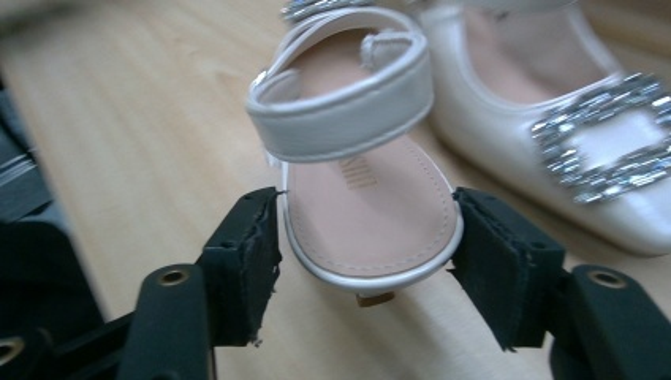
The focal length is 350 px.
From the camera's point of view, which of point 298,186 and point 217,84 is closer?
point 298,186

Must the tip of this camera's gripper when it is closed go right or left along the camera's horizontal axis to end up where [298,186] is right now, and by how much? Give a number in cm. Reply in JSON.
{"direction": "left", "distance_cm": 2.0}

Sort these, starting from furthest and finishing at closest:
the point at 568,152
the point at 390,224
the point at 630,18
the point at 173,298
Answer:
1. the point at 630,18
2. the point at 568,152
3. the point at 390,224
4. the point at 173,298

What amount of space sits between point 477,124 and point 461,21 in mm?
49

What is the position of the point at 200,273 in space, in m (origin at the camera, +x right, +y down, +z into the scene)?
(-0.026, 0.016, 0.067)

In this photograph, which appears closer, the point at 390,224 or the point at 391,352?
the point at 390,224

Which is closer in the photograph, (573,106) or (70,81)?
(573,106)

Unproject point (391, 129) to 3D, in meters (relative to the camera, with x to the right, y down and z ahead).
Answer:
(0.013, -0.014, 0.078)

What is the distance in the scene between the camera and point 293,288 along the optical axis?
0.153 meters

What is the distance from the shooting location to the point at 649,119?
12.8 centimetres

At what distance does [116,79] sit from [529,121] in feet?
0.920

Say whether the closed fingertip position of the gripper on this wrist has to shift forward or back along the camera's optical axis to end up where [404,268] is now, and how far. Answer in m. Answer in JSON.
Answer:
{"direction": "back", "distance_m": 0.028}

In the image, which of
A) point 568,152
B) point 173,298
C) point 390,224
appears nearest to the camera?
point 173,298

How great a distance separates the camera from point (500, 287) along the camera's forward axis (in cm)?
7.6

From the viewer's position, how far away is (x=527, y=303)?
7.0cm

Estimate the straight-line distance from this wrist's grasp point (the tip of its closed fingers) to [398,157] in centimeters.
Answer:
2.2

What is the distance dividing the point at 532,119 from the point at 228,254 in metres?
0.129

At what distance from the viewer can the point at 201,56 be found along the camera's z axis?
266 millimetres

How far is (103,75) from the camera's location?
0.875 ft

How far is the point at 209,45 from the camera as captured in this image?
0.274 m

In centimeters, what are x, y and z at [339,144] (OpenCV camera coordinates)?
(0.1, -1.0, 7.8)

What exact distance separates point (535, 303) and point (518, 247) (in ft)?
0.038

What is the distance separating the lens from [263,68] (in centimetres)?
24.8

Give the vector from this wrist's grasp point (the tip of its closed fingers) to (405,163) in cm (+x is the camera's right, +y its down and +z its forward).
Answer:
(1.4, -1.5, 0.0)

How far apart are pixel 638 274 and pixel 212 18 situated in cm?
33.5

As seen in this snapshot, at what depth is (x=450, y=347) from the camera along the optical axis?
0.133 m

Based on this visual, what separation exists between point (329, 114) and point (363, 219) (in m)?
0.033
